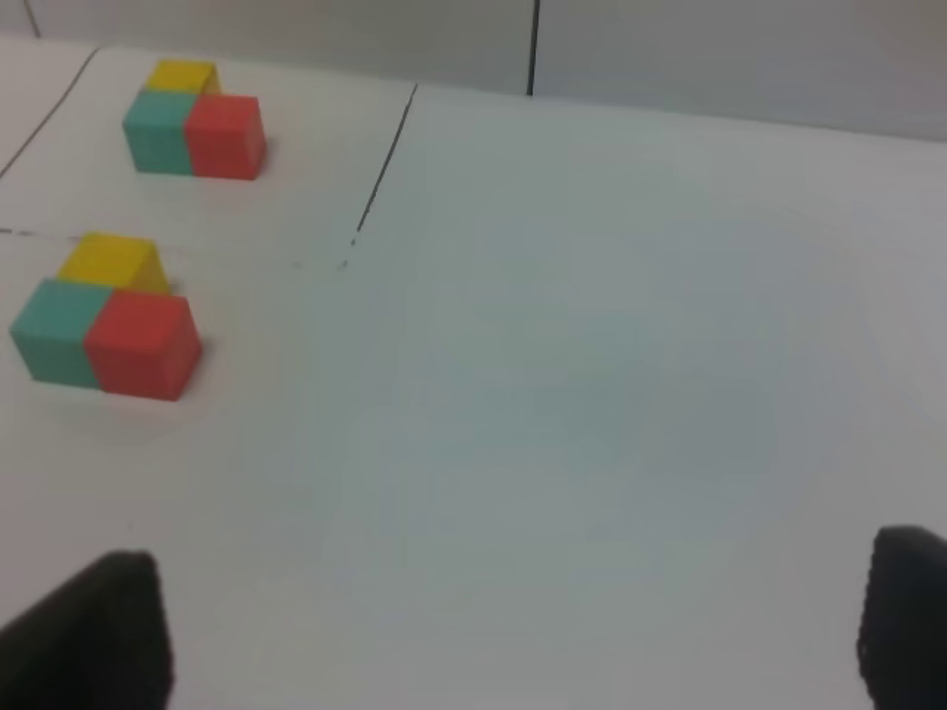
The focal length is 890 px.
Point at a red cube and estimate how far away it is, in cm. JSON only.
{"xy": [225, 136], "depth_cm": 55.9}
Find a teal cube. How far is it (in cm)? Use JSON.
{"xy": [51, 326], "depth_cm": 43.8}
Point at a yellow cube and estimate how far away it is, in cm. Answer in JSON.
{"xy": [107, 259], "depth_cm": 47.5}
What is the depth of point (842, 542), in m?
0.412
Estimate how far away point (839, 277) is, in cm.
54.0
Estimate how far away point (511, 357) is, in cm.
48.7
